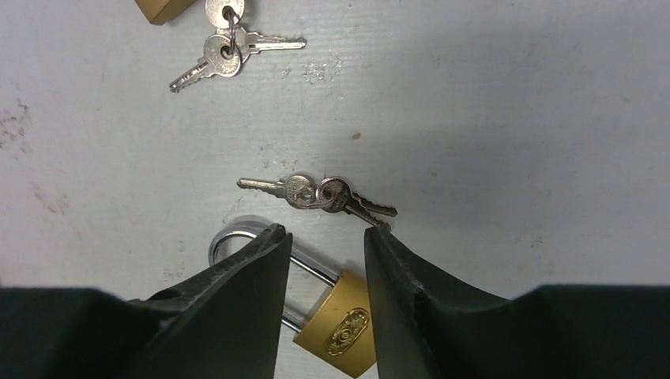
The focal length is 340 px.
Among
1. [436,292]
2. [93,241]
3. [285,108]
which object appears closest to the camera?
[436,292]

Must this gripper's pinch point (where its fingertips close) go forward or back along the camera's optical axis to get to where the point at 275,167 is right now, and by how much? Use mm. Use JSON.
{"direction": "forward", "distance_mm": 32}

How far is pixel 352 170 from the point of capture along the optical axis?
176 mm

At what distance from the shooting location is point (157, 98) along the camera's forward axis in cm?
17.9

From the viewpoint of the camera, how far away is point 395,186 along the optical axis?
0.175m

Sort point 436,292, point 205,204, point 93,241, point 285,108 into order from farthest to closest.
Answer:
point 93,241 → point 205,204 → point 285,108 → point 436,292

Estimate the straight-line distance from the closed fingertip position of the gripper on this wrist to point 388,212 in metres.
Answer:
0.043

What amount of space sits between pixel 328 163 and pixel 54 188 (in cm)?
17.3

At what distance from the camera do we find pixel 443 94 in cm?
15.7

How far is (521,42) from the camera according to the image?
145 mm

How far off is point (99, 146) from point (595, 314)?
0.752 feet

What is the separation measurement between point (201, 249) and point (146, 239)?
0.036 metres

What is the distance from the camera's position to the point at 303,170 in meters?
0.180

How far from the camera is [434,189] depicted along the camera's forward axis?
172 mm

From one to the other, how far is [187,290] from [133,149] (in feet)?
0.479

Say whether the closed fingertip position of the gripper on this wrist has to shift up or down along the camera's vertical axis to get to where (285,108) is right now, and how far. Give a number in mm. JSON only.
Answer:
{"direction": "up", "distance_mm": 58}

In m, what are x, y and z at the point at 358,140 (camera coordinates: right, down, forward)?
(0.013, -0.024, 0.170)

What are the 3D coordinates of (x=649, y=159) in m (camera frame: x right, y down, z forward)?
(0.142, -0.013, 0.152)

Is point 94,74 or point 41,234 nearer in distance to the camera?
point 94,74

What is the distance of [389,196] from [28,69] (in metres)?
0.207

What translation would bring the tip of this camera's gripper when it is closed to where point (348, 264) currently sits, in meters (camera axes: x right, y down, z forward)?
(0.012, 0.025, 0.045)

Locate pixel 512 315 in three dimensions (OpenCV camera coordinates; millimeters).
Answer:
(19, 14, 37)

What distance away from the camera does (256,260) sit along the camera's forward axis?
0.098 metres

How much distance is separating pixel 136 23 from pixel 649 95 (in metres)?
0.237

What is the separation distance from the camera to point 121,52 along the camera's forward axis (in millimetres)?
174

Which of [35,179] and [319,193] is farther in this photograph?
[35,179]

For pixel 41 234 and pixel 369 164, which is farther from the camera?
pixel 41 234
